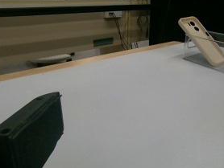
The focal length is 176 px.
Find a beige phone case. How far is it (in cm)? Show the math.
Pixel: (201, 41)
Edge pixels: (183, 17), (222, 64)
Apparent size = √((222 - 183)² + (64 - 17)²) = 61 px
True size ≈ 17.5 cm
Distance = focal length · true size / apparent size = 176 · 17.5 / 61 = 50.5 cm
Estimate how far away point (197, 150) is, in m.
0.215
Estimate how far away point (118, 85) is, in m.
0.369
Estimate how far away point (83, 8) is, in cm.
111.7
